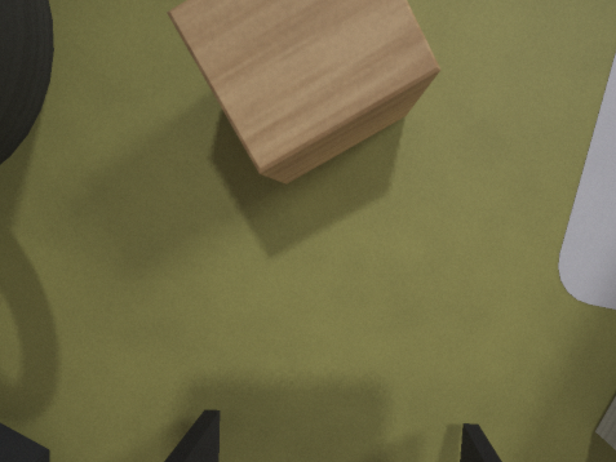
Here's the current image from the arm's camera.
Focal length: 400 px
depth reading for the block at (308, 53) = 69 mm.
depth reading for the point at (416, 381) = 109 mm.
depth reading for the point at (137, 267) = 113 mm.
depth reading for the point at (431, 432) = 109 mm.
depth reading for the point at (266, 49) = 70 mm.
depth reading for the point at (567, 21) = 100 mm.
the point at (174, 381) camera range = 114 mm.
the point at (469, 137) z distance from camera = 103 mm.
